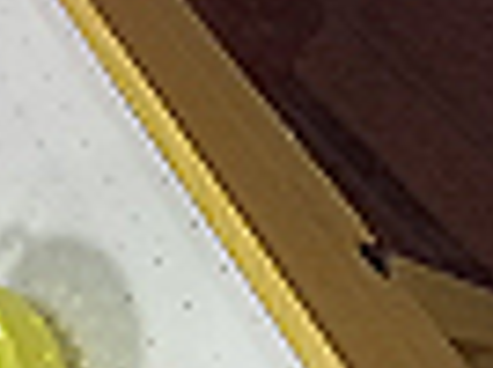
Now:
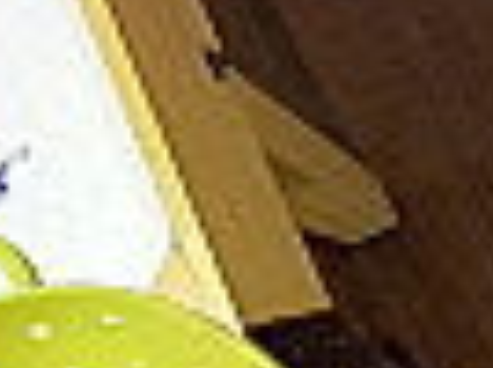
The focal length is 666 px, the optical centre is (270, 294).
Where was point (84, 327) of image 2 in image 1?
out of view
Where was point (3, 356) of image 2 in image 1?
out of view
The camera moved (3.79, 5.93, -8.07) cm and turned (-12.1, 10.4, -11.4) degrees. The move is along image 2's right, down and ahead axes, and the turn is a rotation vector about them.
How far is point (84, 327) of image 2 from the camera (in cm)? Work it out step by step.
Match in image 1: out of view, so can't triangulate
Depth by eye: about 15.9 cm
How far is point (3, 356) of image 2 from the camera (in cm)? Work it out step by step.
Match in image 1: out of view, so can't triangulate
Depth by eye: about 16.1 cm
